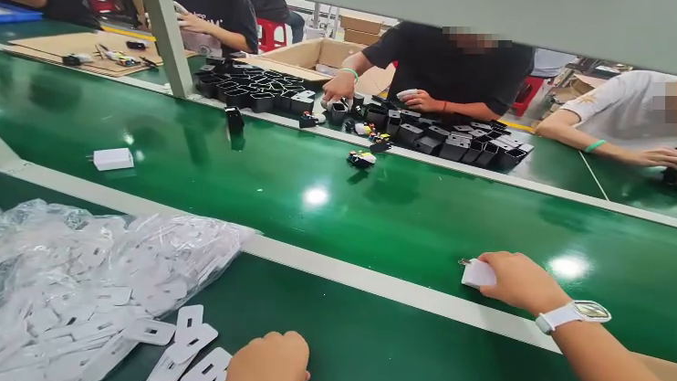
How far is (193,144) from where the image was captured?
40.42 inches

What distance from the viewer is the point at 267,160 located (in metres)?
0.946

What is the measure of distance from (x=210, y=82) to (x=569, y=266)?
1019mm

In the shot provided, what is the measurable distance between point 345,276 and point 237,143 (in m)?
0.533

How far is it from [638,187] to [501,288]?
0.860m

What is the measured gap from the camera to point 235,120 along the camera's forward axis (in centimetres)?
71.9

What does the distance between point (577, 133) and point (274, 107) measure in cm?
96.6

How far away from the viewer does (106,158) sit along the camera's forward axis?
55.9 cm

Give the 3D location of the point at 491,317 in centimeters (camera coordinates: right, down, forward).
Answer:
(21.0, 23.0, 41.7)

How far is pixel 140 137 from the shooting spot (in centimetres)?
104.7

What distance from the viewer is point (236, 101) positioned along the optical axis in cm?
79.7

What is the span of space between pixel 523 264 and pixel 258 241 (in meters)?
0.359

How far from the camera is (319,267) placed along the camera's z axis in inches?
17.41

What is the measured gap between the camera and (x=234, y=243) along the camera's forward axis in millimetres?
430

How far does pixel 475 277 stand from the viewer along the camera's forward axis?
44.2 cm

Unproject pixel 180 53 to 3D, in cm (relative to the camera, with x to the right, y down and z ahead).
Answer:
(-38.0, -43.5, 72.9)

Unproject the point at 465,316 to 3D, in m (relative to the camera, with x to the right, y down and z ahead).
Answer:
(0.173, 0.226, 0.413)
